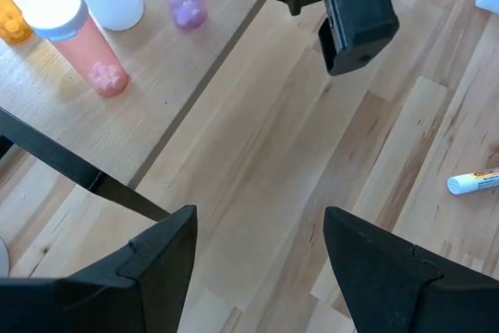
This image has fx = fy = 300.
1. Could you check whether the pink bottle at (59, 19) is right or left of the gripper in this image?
left
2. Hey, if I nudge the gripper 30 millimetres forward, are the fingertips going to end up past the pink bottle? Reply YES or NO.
NO
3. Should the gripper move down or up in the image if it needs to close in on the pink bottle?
up
